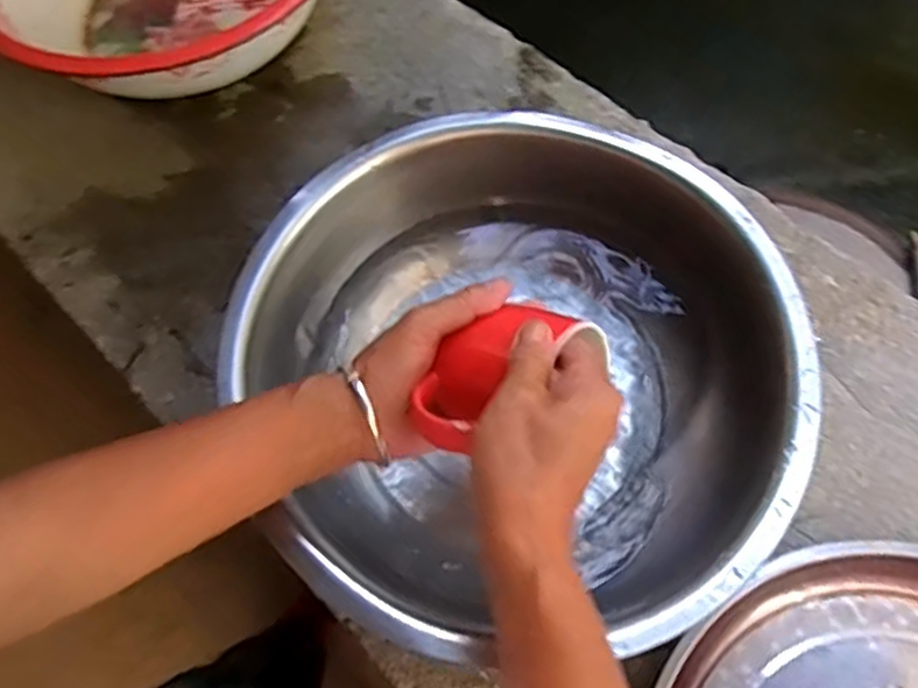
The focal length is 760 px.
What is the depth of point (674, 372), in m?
0.463
